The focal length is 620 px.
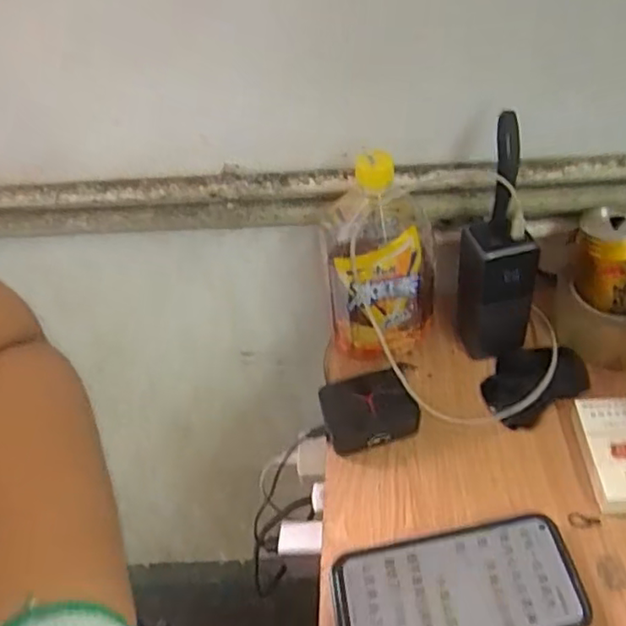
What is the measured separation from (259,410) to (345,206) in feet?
1.113

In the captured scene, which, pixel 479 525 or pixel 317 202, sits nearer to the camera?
pixel 479 525

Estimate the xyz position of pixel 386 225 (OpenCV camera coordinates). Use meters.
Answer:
(0.069, -0.082, 0.571)

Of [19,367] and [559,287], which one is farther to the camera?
[559,287]

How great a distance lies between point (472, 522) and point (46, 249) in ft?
1.581

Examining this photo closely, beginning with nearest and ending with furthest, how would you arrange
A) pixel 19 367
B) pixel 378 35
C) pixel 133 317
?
1. pixel 19 367
2. pixel 378 35
3. pixel 133 317

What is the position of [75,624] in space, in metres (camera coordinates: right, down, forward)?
(-0.068, 0.090, 0.197)

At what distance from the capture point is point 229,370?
76.8 centimetres

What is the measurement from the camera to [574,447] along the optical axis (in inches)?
19.61

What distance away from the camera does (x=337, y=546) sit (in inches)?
18.74

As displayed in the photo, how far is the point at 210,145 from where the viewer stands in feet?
1.893

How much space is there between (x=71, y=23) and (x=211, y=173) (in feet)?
0.534

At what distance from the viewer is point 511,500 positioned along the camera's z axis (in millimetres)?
481

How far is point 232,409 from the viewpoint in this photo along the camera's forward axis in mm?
796

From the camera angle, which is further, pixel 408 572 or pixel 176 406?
pixel 176 406

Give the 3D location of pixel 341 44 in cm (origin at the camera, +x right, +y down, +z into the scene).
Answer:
(2.2, -20.4, 45.6)

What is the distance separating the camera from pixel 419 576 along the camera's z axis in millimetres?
439

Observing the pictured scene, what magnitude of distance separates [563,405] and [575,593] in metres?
0.157

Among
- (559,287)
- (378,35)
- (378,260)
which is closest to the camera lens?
(378,35)

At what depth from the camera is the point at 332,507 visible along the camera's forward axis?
1.634ft

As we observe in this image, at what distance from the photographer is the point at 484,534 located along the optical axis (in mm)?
452

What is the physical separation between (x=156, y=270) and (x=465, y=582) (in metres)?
0.435

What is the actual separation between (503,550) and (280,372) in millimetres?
383
